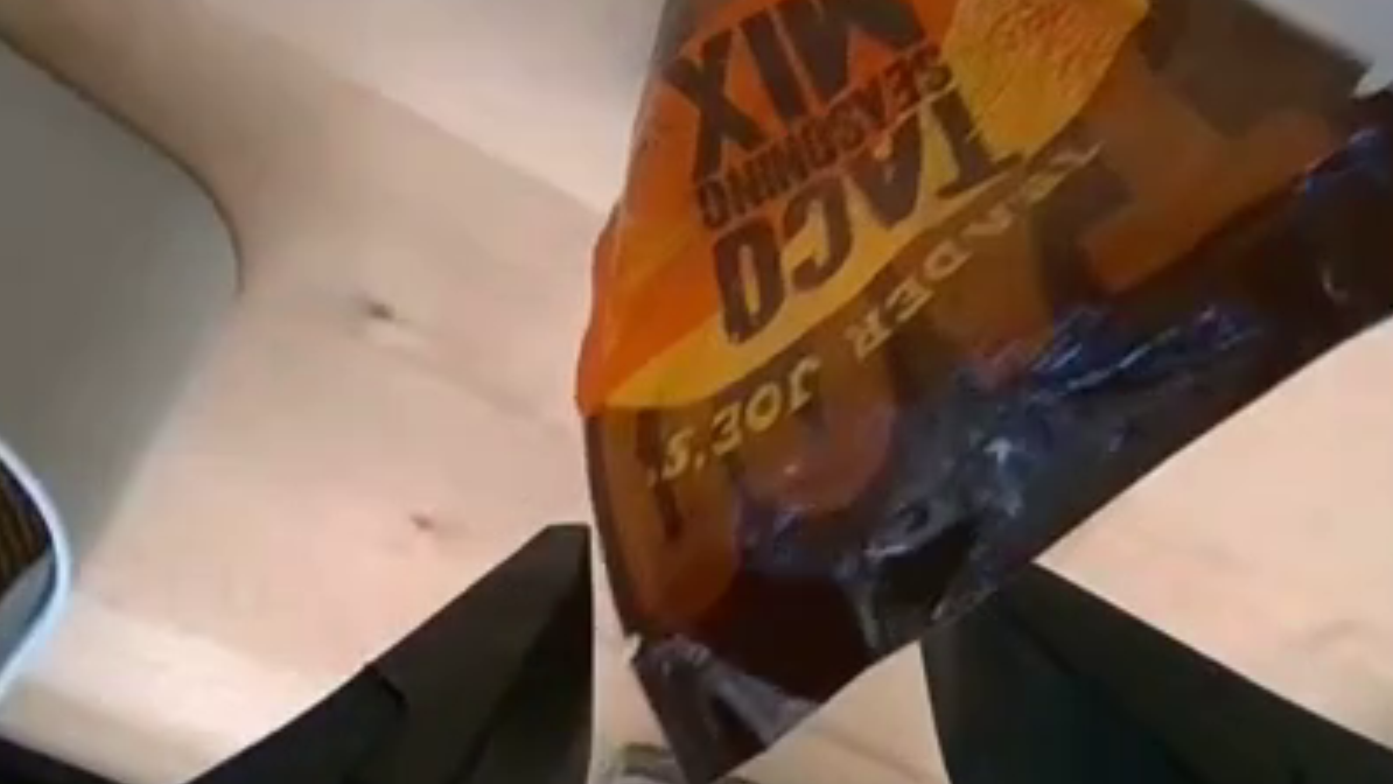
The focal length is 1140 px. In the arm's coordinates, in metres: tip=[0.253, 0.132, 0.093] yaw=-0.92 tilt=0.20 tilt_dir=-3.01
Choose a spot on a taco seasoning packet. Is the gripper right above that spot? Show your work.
Taco seasoning packet: pixel (1030, 197)
Spot straight below the gripper: (775, 562)
Gap right in the image ≈ 0.019 m
Gap up in the image ≈ 0.037 m
Image right, in the arm's axes = (cos(yaw), sin(yaw)) = (cos(-0.92), sin(-0.92)) = (0.606, -0.796)
Image up, in the arm's axes = (-sin(yaw), cos(yaw)) = (0.796, 0.606)
Move = gap right × image right + gap up × image up = 0.019 × (0.606, -0.796) + 0.037 × (0.796, 0.606) = (0.041, 0.007) m
New position = tip + move = (0.253, 0.132) + (0.041, 0.007) = (0.294, 0.139) m
Length of the move = √(0.041² + 0.007²) = 0.042 m
Lined up (within 0.02 m)? 0.042 ≥ 0.02, so no
